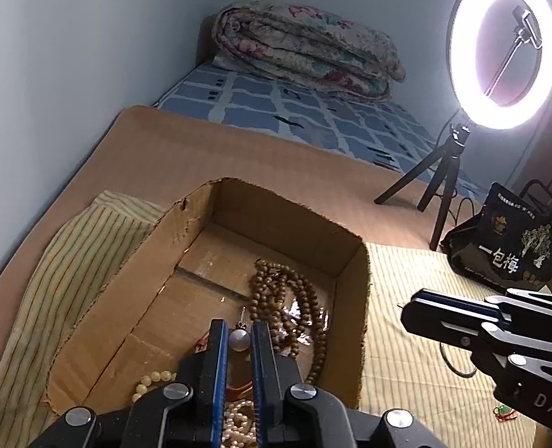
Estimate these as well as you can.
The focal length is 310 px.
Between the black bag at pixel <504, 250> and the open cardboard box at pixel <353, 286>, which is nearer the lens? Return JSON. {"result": "open cardboard box"}
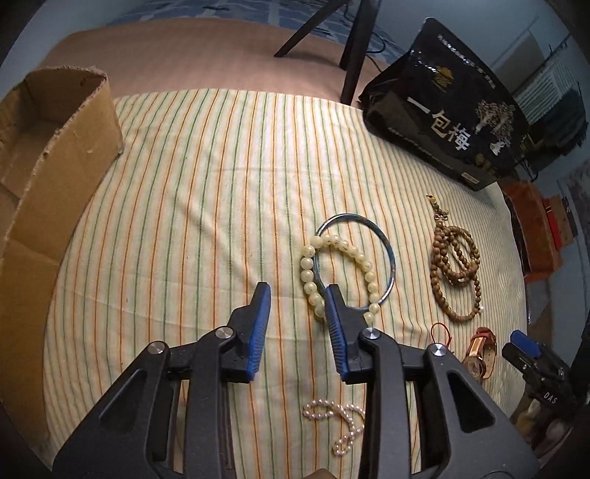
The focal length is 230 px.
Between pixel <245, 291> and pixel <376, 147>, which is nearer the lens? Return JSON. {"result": "pixel <245, 291>"}
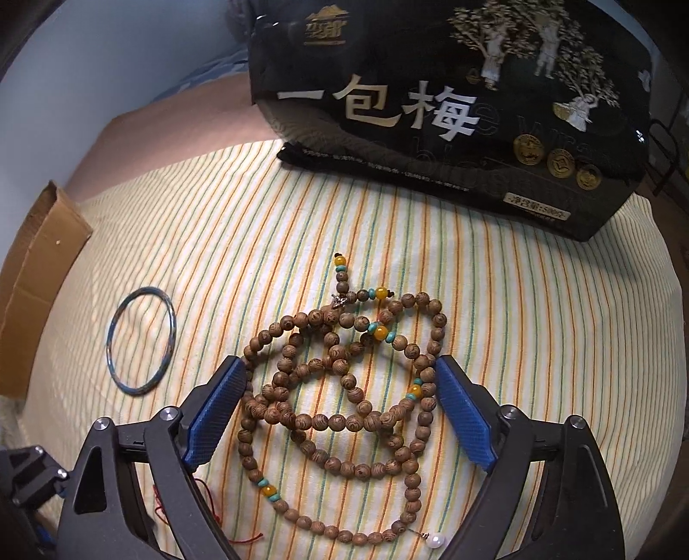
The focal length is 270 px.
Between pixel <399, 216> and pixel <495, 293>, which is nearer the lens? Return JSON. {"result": "pixel <495, 293>"}
